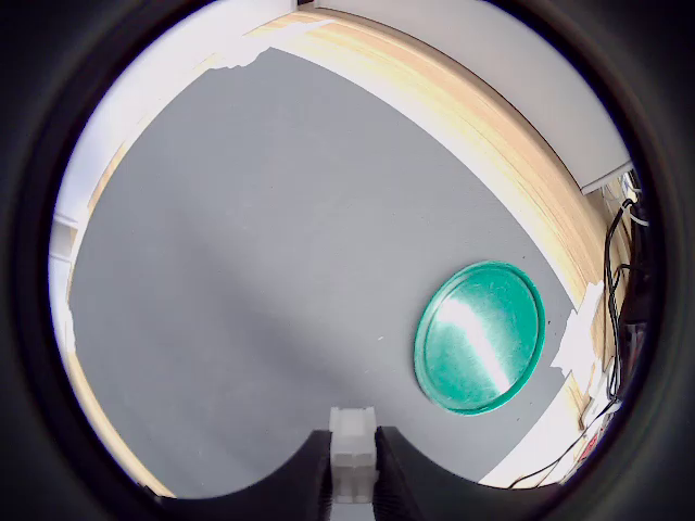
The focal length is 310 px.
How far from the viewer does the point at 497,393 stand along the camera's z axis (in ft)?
0.470

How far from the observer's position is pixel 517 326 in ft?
0.485

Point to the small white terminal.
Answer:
(352, 445)

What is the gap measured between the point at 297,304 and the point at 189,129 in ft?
0.487

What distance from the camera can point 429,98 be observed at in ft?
0.550

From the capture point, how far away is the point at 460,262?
0.505 ft

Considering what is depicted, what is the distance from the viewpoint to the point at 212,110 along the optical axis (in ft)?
0.539

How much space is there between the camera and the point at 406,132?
0.535 ft

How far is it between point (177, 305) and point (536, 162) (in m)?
0.257

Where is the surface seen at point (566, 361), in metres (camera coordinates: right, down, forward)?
(0.157, 0.068, 0.147)

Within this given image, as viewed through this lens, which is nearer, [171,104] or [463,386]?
[463,386]

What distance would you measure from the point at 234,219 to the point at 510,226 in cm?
15.8

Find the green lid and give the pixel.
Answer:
(479, 337)

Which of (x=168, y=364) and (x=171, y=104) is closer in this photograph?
(x=168, y=364)

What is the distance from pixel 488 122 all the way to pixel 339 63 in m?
0.116

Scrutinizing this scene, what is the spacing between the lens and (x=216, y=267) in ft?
0.494

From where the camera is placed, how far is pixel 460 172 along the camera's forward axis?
16.1 cm

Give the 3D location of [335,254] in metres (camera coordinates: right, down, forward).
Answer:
(-0.008, -0.007, 0.153)
